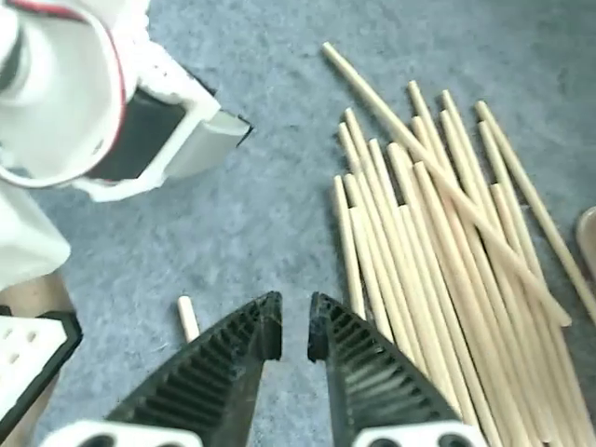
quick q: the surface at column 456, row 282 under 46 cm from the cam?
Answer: yes
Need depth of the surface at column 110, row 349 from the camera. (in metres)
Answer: 0.187
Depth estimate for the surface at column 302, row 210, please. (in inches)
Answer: 8.5
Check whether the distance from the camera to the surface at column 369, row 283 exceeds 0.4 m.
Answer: no
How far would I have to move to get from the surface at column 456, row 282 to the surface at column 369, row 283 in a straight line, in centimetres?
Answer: 4.4
